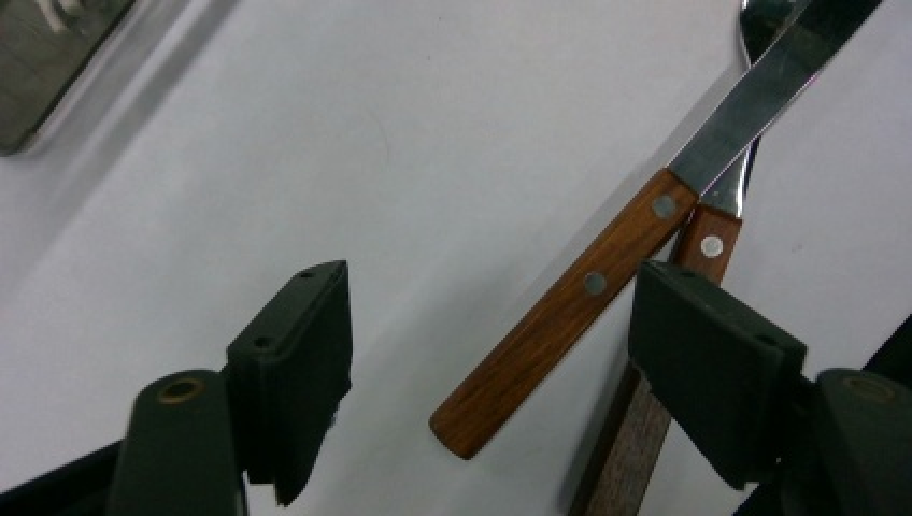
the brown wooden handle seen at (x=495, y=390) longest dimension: 9.9 cm.
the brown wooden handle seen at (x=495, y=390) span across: 1.4 cm.
